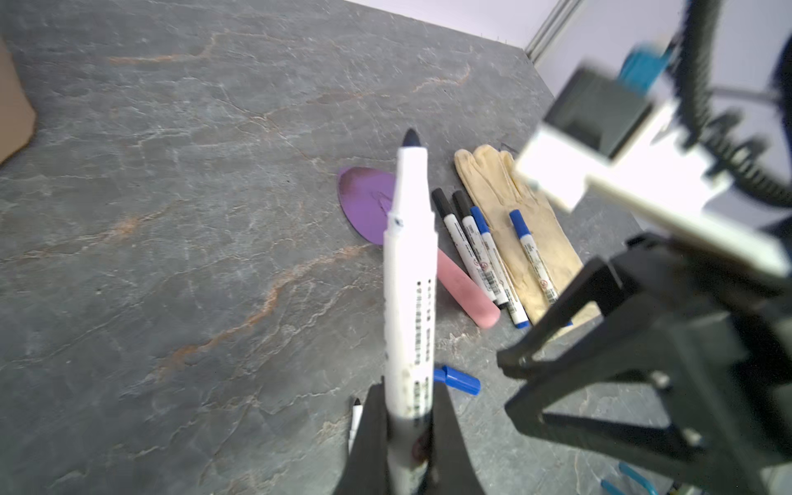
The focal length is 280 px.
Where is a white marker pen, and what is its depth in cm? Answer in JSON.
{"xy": [409, 274], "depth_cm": 6.4}
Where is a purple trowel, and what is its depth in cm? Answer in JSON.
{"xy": [364, 201], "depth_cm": 27.1}
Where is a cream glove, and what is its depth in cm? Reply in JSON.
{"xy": [505, 189], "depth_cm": 37.1}
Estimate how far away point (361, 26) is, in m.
0.432
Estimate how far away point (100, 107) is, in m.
0.233
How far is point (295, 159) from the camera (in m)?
0.283
